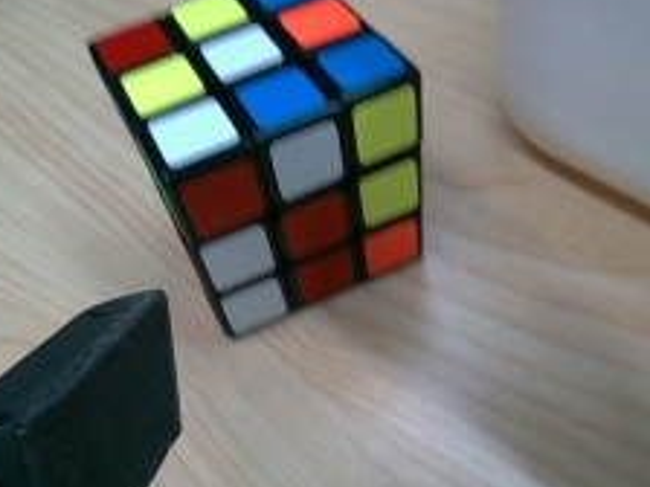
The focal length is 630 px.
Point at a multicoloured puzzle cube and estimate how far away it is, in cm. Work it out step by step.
Position in the image: (265, 91)
Edge pixels: (161, 194), (415, 73)
Apparent size = sqrt((415 - 161)**2 + (194 - 73)**2) = 281 px
True size ~ 5.5 cm
Distance = focal length * true size / apparent size = 630 * 5.5 / 281 = 12.3 cm
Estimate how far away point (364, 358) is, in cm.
15.4
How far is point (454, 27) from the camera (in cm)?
23.1
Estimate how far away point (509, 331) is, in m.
0.155
